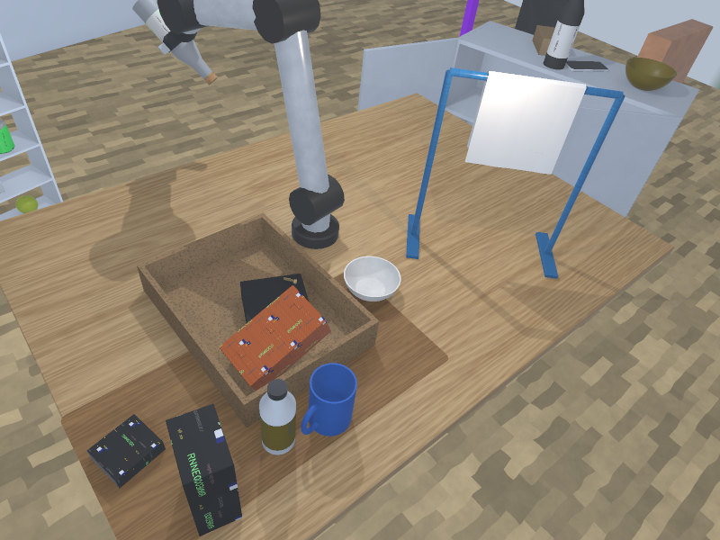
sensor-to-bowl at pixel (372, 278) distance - 118.5 centimetres.
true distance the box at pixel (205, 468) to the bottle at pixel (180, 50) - 100.5 centimetres.
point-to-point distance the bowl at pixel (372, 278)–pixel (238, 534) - 59.0 centimetres.
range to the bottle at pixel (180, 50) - 125.4 centimetres.
